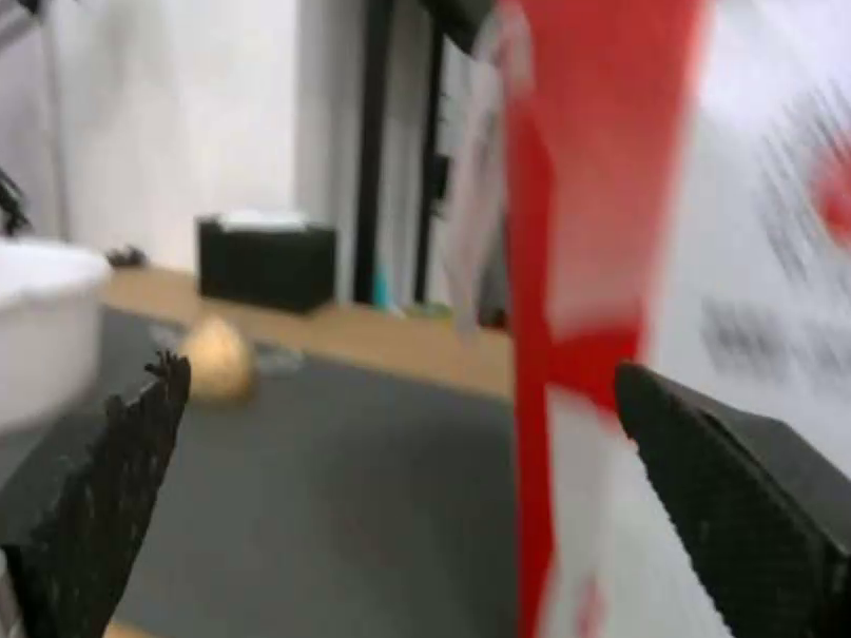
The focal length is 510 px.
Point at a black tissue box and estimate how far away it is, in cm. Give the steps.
Pixel: (283, 270)
Endpoints: (199, 261), (334, 271)
Apparent span = √((334 − 199)² + (271 − 261)²) = 135 px
Physical span ≈ 22.1 cm
Distance = focal length × physical span / apparent span = 510 × 22.1 / 135 = 83.5 cm
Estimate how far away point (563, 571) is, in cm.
20.4
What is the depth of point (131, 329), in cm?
69.9
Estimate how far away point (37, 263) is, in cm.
57.8
